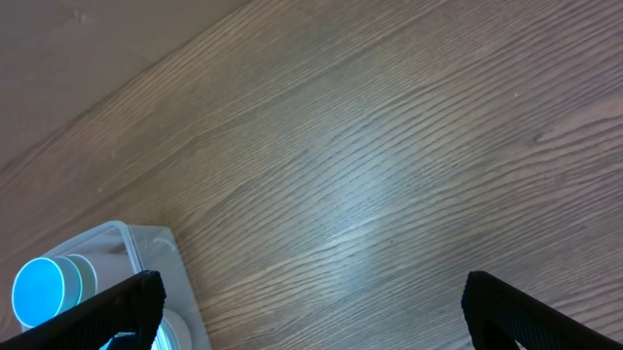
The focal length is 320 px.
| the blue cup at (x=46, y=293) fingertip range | 0.42 m |
